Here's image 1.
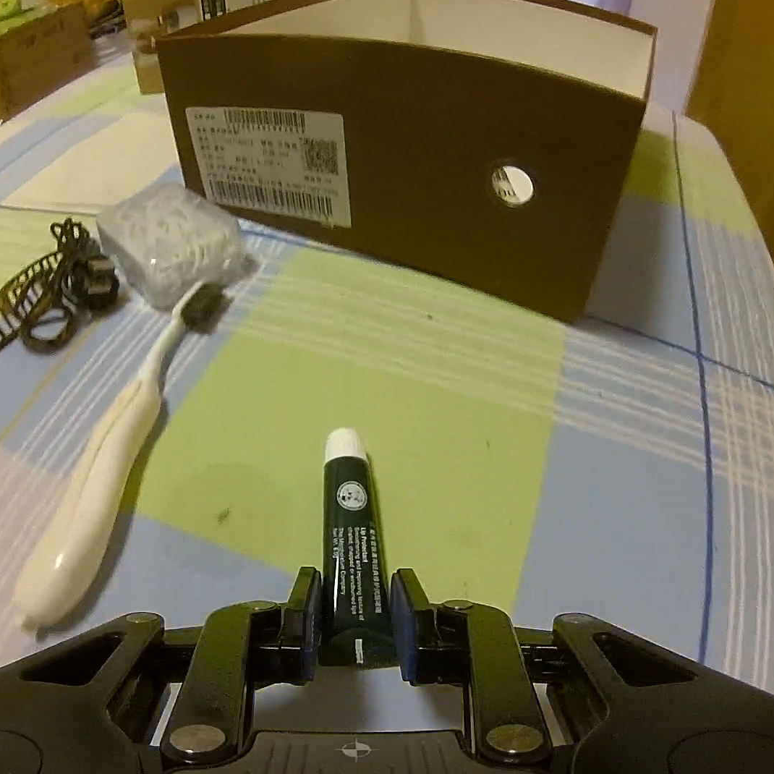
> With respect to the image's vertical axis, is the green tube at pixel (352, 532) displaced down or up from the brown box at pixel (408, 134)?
Down
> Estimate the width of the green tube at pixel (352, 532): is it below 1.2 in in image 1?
Yes
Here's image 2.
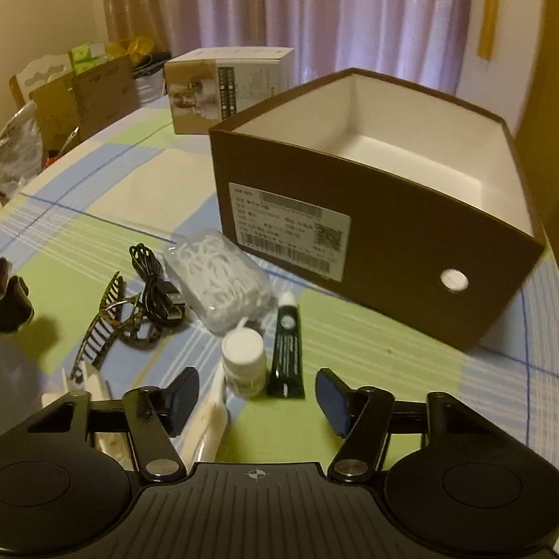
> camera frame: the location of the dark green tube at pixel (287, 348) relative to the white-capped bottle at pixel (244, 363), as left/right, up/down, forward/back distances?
Right by 1.1 in, up by 0.0 in, forward by 1.8 in
